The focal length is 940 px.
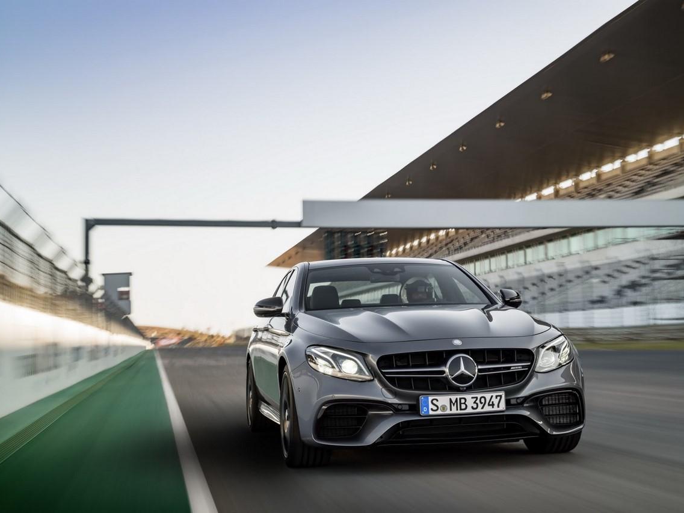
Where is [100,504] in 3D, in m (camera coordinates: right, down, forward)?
(-1.31, 1.35, 5.15)

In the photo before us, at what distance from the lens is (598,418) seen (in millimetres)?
8777

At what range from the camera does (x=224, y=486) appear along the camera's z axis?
18.4 ft

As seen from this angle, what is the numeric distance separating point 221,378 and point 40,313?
621cm

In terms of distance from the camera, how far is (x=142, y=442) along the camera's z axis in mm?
8104

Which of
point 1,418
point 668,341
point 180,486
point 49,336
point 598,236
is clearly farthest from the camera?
point 598,236

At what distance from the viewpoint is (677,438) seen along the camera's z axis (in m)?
7.17

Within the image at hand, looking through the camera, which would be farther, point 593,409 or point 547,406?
point 593,409

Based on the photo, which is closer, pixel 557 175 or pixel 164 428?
pixel 164 428

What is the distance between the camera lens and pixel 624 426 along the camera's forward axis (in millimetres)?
8098

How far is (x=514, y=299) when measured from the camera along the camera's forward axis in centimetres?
710

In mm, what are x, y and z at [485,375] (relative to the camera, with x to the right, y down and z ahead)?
(881, 733, 5803)

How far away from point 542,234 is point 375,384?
52.8m

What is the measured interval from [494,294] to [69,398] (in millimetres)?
8960

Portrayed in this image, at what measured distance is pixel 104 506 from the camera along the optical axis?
16.6 feet

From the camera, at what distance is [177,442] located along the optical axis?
7.94m

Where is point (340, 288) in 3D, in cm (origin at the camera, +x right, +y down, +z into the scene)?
(-1, 25, 745)

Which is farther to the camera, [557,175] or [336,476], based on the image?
[557,175]

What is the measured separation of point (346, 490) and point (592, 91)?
3386 cm

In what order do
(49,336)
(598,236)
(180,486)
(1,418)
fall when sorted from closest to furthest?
(180,486)
(1,418)
(49,336)
(598,236)

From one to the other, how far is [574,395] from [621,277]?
2472 cm

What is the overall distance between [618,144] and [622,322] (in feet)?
61.4

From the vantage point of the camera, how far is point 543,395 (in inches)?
232
